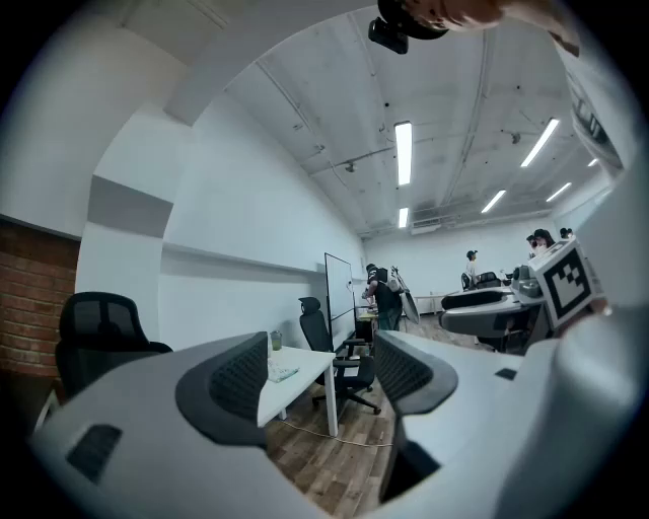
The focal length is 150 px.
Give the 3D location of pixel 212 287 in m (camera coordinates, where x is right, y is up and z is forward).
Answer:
(-0.759, -0.206, 0.905)

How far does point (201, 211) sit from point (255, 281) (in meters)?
0.71

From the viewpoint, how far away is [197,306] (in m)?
0.78

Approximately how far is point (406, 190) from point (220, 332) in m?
4.05

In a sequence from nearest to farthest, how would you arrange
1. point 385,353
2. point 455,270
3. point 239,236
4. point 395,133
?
point 385,353, point 239,236, point 395,133, point 455,270

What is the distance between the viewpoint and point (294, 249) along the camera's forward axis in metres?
1.61

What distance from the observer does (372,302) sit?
355.1 centimetres

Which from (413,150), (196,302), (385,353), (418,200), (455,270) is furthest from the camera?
(455,270)

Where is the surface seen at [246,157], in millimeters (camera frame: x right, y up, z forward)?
(-679, 886, 1135)

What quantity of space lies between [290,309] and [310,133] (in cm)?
209.1

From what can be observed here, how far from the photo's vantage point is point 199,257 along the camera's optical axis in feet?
2.79

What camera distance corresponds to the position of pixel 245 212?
1090 mm

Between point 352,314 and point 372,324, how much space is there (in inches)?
25.17

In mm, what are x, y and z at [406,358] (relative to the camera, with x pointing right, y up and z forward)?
(39, -47, 59)

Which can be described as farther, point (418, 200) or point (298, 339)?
point (418, 200)

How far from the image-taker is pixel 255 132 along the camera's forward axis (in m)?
1.24

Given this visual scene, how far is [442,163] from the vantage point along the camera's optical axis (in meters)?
2.29

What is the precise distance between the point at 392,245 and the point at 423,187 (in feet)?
7.37

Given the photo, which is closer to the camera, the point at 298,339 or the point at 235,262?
the point at 235,262

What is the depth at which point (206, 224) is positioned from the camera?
78.8cm

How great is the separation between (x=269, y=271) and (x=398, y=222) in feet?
12.46

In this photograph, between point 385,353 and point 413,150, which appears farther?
point 413,150

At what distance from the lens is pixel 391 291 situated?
6.133ft
